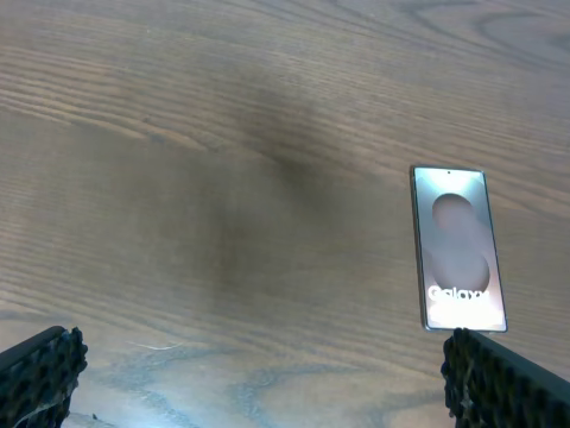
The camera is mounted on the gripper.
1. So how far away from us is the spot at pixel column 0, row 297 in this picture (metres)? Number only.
0.317
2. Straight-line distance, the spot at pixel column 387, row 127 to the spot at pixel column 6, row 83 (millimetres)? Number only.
409
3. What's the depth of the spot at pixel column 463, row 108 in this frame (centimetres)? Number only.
45.1
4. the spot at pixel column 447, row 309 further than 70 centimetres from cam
No.
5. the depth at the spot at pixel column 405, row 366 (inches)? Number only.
13.6
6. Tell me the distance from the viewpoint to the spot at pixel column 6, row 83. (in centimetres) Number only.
38.7
